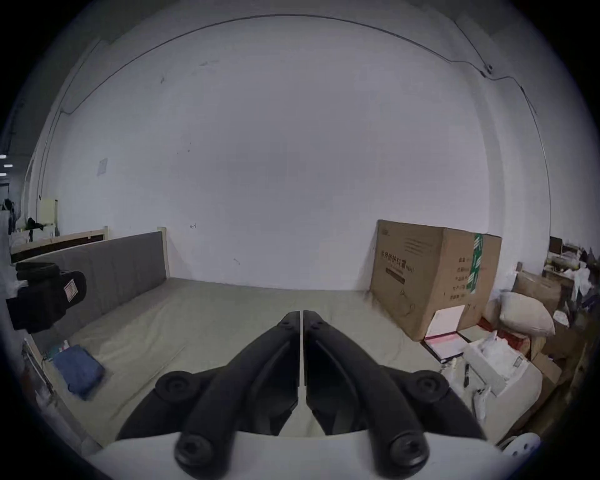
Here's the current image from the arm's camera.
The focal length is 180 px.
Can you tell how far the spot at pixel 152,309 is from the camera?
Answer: approximately 65 cm
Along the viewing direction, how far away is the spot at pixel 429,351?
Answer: approximately 49 cm
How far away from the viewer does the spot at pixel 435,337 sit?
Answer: approximately 56 cm
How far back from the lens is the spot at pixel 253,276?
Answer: approximately 113 cm
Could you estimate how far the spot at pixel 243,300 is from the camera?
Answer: approximately 92 cm
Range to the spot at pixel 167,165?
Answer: approximately 101 cm
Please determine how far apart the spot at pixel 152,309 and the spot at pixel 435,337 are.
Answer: approximately 136 cm
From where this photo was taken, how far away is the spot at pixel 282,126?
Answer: approximately 99 cm
